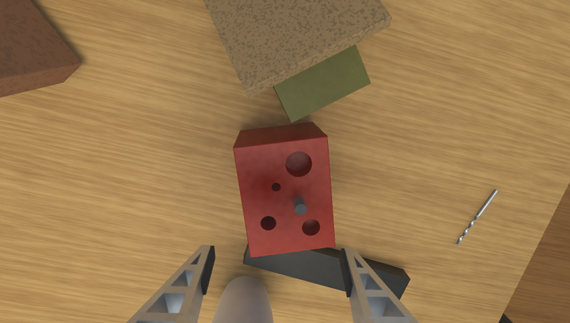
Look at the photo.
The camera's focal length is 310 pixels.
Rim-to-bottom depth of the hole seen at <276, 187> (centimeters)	0.8 centimeters
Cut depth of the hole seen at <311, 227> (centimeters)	0.9 centimeters
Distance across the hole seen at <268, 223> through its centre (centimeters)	1.0 centimeters
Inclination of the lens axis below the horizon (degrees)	74°
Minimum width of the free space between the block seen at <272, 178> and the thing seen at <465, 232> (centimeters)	12.8 centimeters
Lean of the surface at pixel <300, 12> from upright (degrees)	55°
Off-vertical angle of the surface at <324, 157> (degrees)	90°
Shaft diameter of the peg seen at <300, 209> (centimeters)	0.7 centimeters
